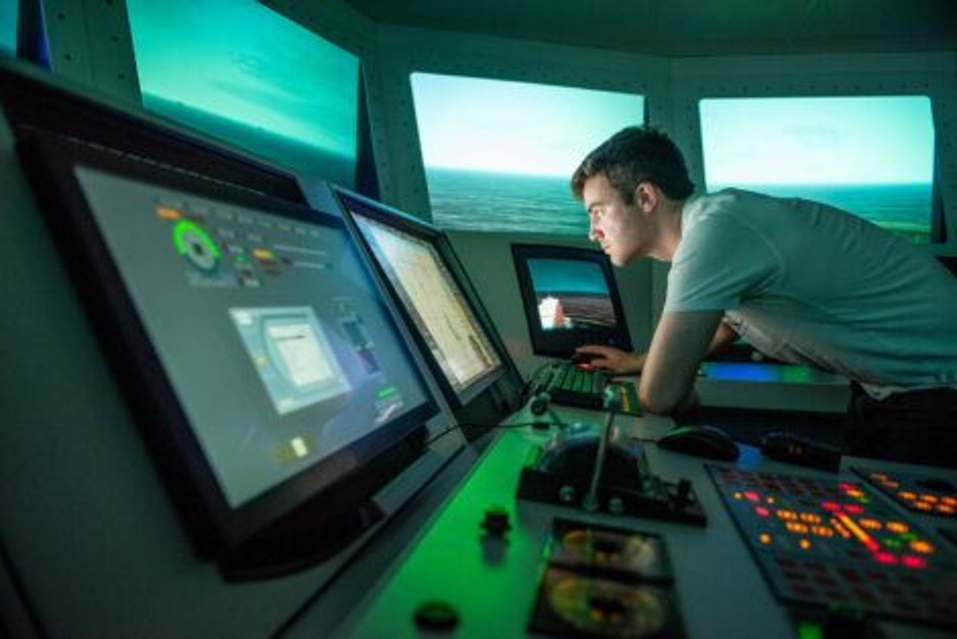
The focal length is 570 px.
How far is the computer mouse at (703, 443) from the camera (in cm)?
93.3
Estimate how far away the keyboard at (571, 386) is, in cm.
140.0
